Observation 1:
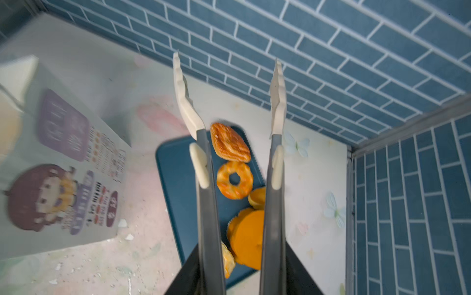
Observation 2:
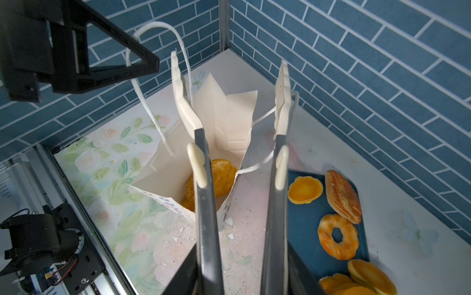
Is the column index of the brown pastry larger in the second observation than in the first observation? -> yes
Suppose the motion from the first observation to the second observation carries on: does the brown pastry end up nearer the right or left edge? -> right
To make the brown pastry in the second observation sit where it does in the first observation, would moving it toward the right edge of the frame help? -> no
